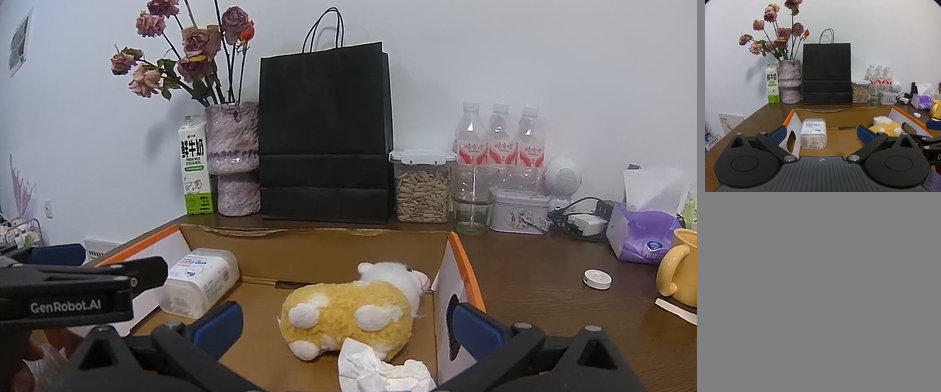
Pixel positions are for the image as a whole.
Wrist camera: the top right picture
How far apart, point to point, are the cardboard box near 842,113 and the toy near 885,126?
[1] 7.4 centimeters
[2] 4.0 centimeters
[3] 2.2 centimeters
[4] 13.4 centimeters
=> [4]
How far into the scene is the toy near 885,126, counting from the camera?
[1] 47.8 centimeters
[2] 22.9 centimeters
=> [2]
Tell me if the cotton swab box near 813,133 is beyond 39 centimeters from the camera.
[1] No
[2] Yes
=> [1]
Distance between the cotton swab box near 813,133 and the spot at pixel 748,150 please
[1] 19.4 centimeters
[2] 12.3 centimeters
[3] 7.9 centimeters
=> [1]
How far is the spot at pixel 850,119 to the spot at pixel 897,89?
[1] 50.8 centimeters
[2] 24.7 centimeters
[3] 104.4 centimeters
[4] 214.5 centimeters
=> [1]
